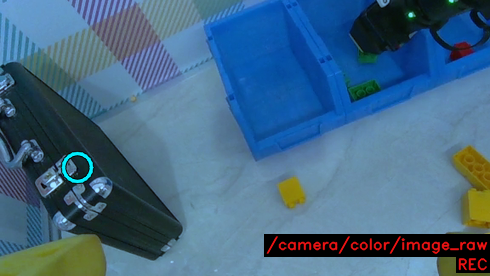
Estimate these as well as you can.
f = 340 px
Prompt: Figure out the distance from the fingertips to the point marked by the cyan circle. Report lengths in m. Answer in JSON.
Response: {"result_m": 0.321}

